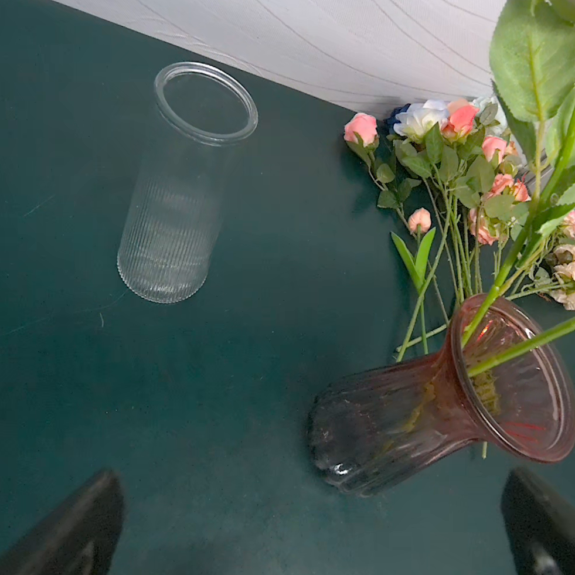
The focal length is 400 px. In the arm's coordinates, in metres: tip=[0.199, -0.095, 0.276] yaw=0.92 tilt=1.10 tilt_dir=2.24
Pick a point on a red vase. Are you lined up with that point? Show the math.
Red vase: at (394, 417)
Where the gripper would land if it went straight down: (151, 533)
Offset right in the picture ≈ 0.139 m
Offset up in the picture ≈ 0.063 m
Picture right, in the arm's axes = (cos(yaw), sin(yaw)) = (cos(0.92), sin(0.92)) = (0.606, 0.796)
Picture up, in the arm's axes = (-sin(yaw), cos(yaw)) = (-0.796, 0.606)
Move = offset right × picture right + offset up × picture up = 0.139 × (0.606, 0.796) + 0.063 × (-0.796, 0.606) = (0.034, 0.149) m
Goal = tip + move = (0.199, -0.095) + (0.034, 0.149) = (0.233, 0.054) m
Distance to move = √(0.034² + 0.149²) = 0.153 m
Lined up (within 0.02 m)? 0.153 ≥ 0.02, so no
